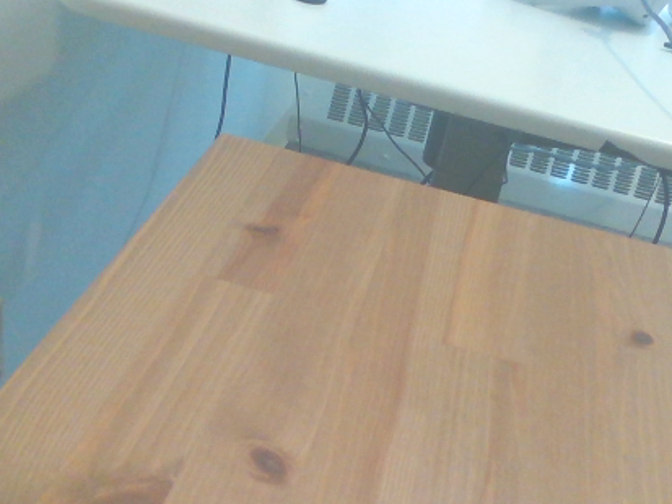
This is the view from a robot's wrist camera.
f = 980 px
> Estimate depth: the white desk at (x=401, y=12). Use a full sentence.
In camera coordinates, the white desk at (x=401, y=12) has a depth of 1.076 m.
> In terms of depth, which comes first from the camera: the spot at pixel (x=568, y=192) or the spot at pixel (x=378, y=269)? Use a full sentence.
Looking at the spot at pixel (x=568, y=192) and the spot at pixel (x=378, y=269), the camera sits closer to the spot at pixel (x=378, y=269).
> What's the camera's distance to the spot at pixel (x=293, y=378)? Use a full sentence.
The z-distance from the camera to the spot at pixel (x=293, y=378) is 0.478 m.
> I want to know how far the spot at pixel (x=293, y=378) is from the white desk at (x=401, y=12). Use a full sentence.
From the spot at pixel (x=293, y=378) to the white desk at (x=401, y=12) it is 0.687 m.
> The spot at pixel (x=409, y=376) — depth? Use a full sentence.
The spot at pixel (x=409, y=376) has a depth from the camera of 0.496 m.
